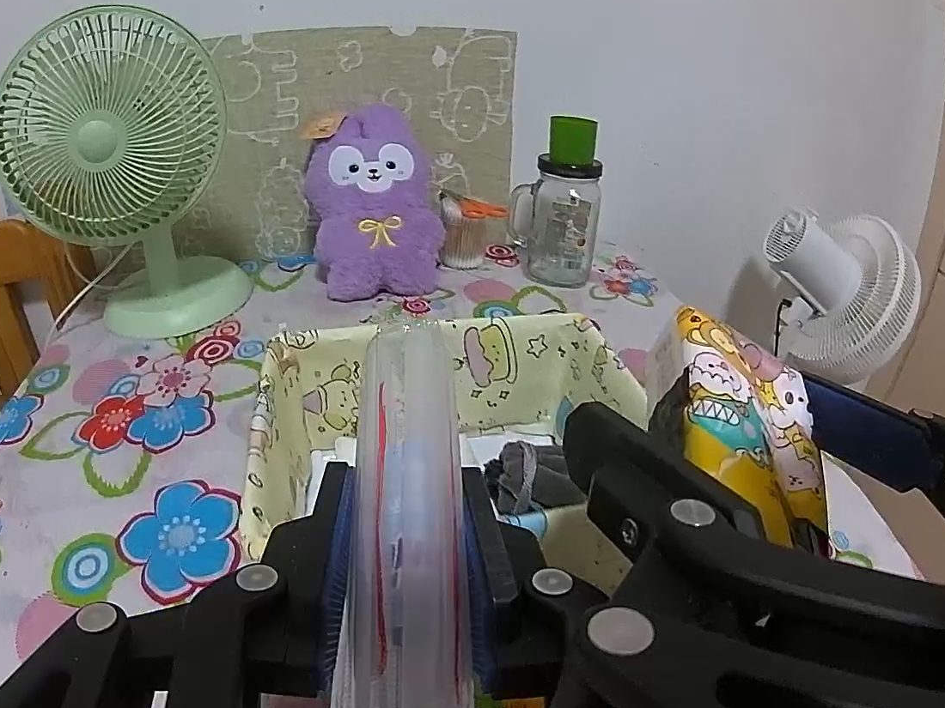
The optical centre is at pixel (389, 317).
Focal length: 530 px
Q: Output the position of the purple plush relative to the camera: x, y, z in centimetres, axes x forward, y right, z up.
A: [52.9, -2.4, 13.9]
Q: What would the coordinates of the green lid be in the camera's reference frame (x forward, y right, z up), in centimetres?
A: [50.1, 18.3, 21.2]
